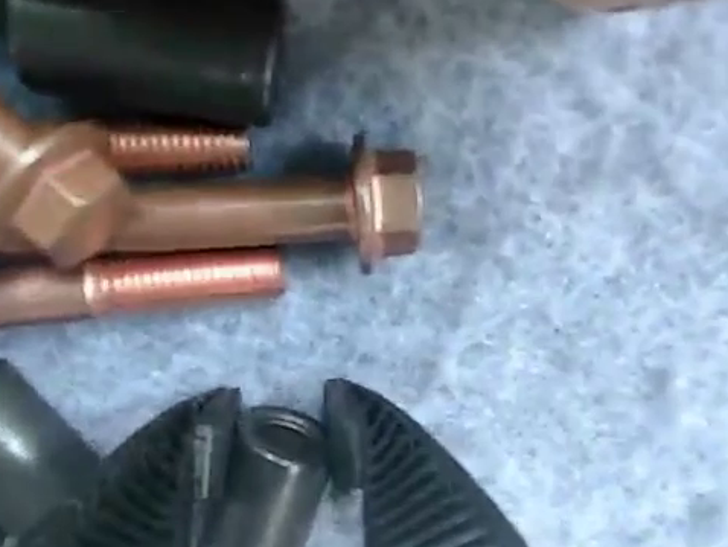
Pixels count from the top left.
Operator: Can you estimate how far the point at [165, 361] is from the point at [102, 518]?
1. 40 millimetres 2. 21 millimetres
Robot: 1
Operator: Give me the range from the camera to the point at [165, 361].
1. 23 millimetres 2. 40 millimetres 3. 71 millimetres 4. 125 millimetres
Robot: 4
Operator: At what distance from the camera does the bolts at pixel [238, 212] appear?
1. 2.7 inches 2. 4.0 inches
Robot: 2
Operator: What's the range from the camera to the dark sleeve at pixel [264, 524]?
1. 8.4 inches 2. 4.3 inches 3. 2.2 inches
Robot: 2
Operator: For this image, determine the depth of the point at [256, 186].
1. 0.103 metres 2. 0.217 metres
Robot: 1
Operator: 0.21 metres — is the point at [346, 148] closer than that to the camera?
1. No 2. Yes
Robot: 2
